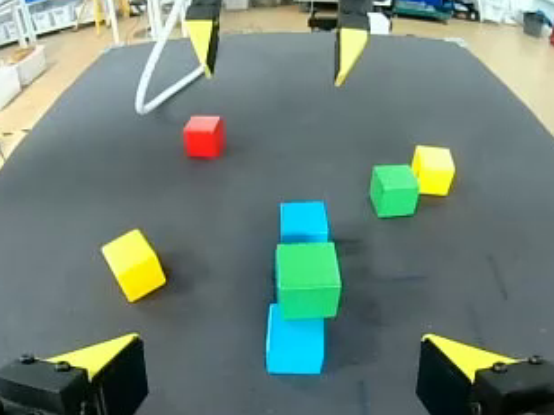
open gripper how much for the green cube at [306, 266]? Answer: 0.030 m
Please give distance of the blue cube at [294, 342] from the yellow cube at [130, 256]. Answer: 0.117 m
